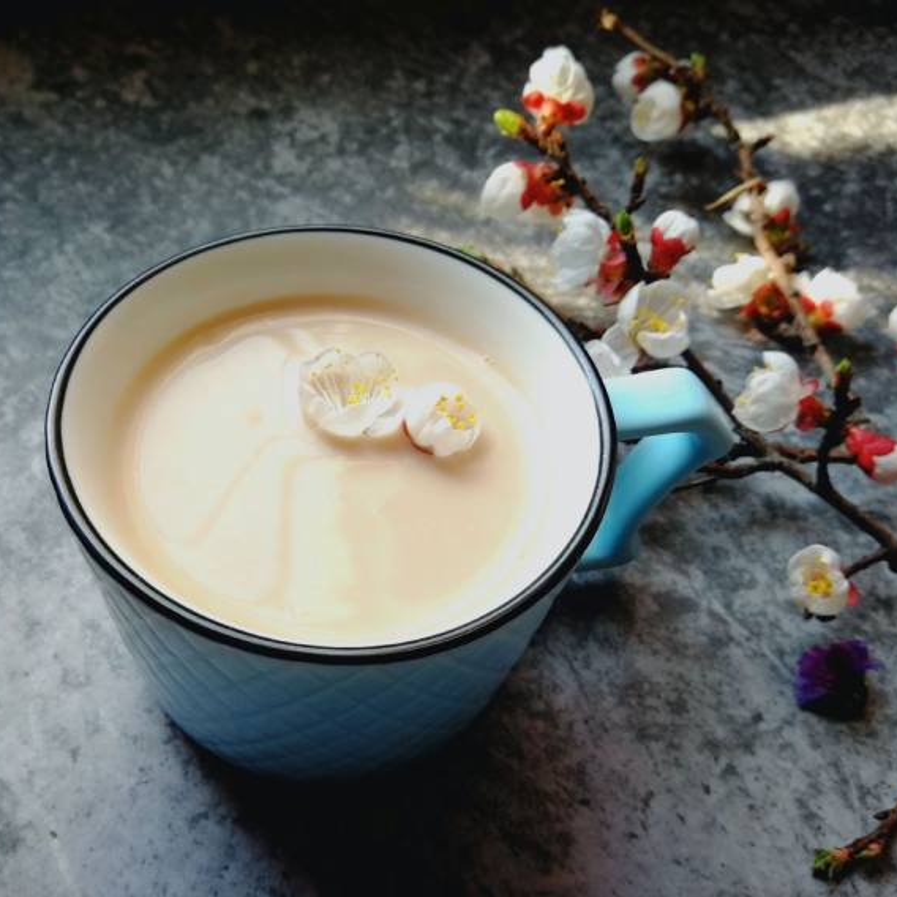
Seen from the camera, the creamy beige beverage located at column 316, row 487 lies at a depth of 30.3 cm.
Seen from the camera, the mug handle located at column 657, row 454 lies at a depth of 31.6 cm.
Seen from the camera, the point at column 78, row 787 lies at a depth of 33.0 cm.
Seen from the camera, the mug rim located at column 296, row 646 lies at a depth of 26.9 cm.
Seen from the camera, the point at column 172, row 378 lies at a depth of 31.8 cm.
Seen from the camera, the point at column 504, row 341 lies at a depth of 32.1 cm.
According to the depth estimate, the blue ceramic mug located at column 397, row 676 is 27.8 cm from the camera.
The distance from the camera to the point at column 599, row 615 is 35.8 cm.
